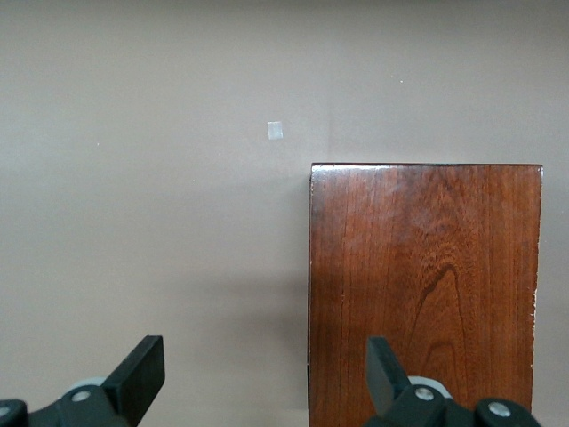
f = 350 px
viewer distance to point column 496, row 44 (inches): 22.5
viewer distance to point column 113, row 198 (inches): 24.1
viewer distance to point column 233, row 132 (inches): 23.5
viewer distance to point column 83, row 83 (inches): 23.6
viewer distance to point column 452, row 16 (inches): 22.5
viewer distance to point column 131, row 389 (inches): 4.8
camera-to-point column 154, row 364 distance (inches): 5.6
